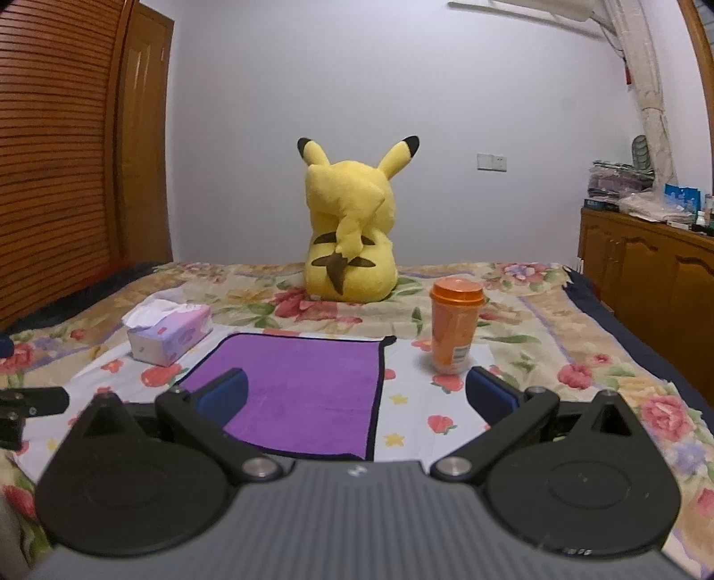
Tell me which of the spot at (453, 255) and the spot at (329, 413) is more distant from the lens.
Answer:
The spot at (453, 255).
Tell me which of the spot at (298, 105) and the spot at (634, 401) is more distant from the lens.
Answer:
The spot at (298, 105).
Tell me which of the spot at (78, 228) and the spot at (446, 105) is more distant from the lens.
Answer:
The spot at (446, 105).
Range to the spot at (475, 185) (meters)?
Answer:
1.63 meters.
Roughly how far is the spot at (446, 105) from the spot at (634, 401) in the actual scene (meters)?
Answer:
1.63 meters.
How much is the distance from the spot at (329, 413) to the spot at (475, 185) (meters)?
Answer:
1.58 meters.
